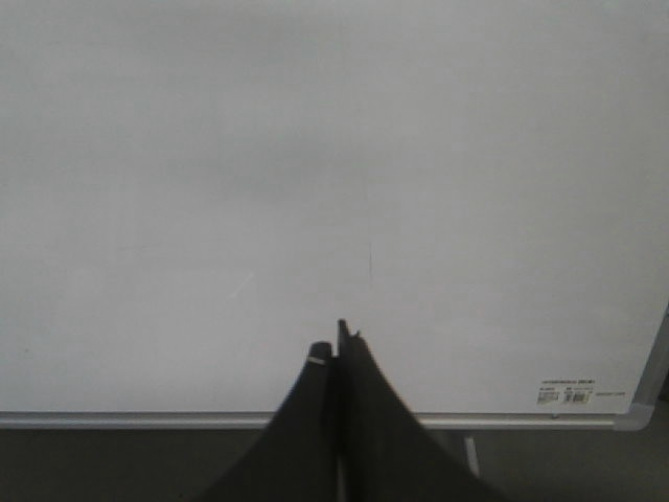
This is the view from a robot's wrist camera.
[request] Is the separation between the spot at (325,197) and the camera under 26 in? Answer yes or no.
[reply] Yes.
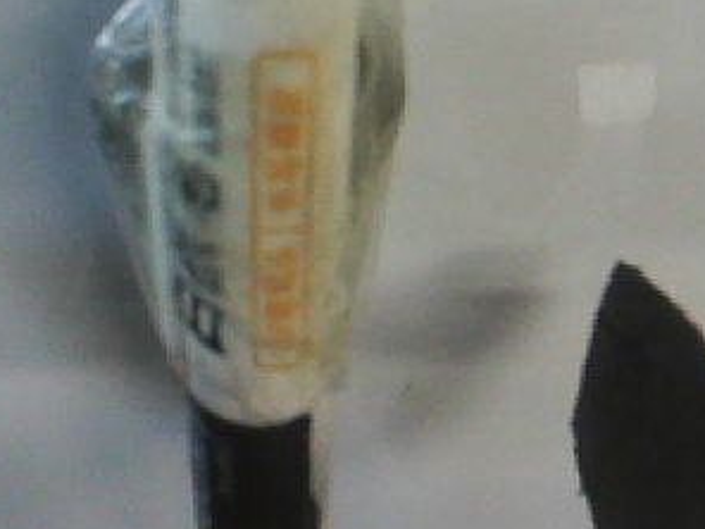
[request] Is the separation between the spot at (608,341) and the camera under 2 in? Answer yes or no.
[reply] No.
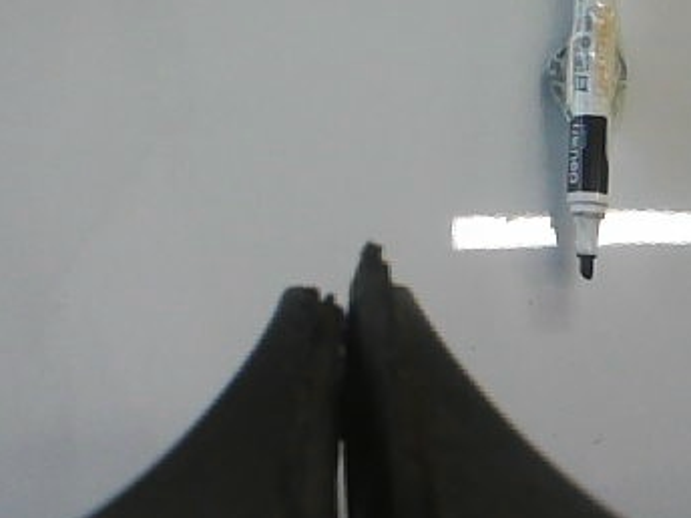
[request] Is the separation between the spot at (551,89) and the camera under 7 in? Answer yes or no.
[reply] No.
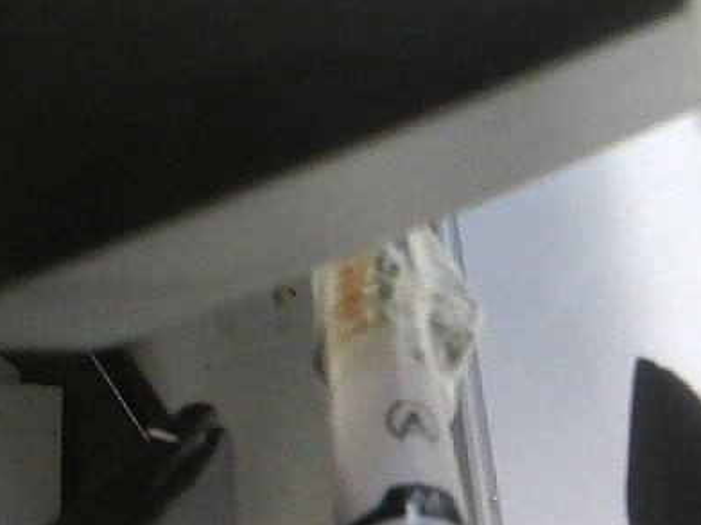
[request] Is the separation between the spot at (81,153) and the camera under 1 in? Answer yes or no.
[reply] No.
